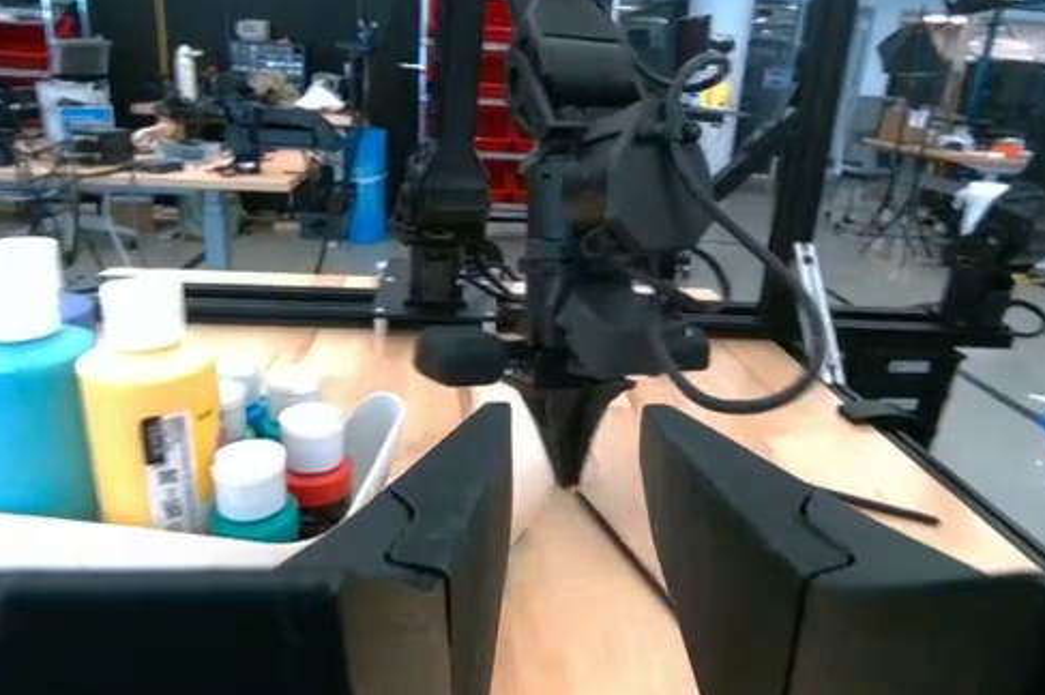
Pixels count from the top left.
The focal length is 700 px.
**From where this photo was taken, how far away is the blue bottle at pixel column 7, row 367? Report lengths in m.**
0.25 metres.

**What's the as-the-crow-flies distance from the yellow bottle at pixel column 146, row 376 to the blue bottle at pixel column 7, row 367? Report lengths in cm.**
5 centimetres.

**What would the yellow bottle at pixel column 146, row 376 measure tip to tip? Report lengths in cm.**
10 centimetres.

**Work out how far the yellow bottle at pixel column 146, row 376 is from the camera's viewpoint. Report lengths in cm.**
25 centimetres.

